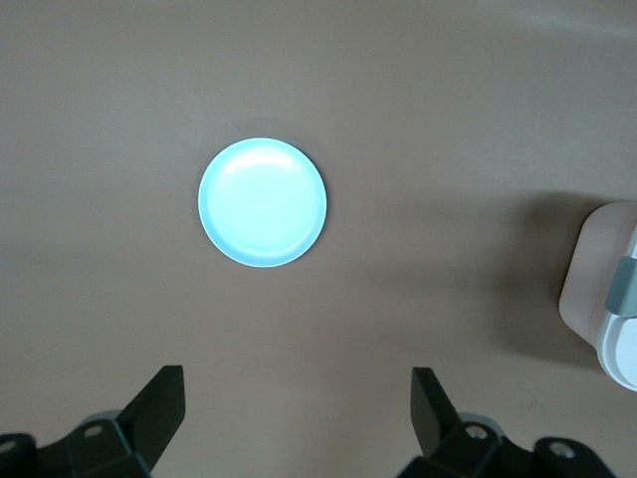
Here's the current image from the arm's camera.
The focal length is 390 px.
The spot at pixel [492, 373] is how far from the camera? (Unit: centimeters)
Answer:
60.6 cm
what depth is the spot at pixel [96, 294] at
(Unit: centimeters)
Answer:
60.9 cm
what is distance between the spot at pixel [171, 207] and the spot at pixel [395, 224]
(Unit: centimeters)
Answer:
33.6 cm
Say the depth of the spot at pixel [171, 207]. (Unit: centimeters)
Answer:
58.0 cm
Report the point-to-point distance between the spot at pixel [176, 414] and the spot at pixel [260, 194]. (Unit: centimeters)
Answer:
44.4 cm
